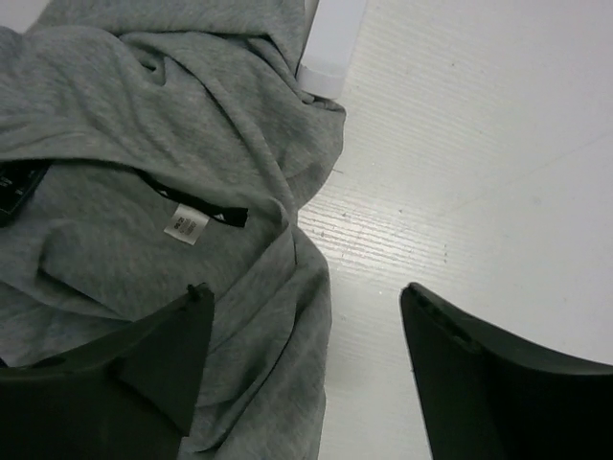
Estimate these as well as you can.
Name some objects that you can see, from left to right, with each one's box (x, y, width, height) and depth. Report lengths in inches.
- gray cloth garment: [0, 0, 345, 460], 7.8 in
- black electronic device: [0, 160, 51, 67], 6.8 in

